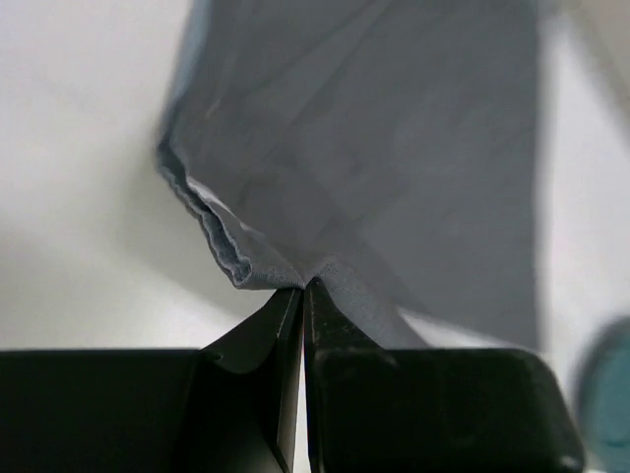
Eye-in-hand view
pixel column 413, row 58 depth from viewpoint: 12.6 inches
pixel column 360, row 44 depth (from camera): 11.6 inches
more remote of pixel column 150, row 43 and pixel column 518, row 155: pixel column 518, row 155
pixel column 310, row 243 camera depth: 11.9 inches
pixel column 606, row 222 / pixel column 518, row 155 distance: 6.1 inches
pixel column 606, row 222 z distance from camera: 17.2 inches
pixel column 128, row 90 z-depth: 9.2 inches
